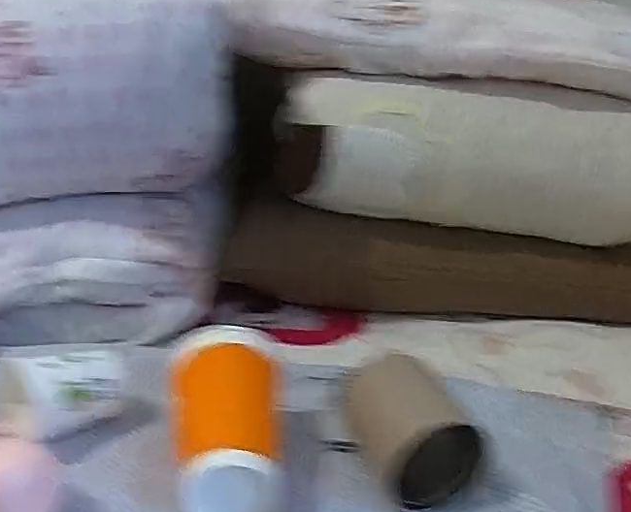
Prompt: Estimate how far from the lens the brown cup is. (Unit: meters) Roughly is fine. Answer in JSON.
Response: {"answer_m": 0.43}

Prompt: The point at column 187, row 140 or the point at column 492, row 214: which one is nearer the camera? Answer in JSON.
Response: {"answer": "point at column 187, row 140"}

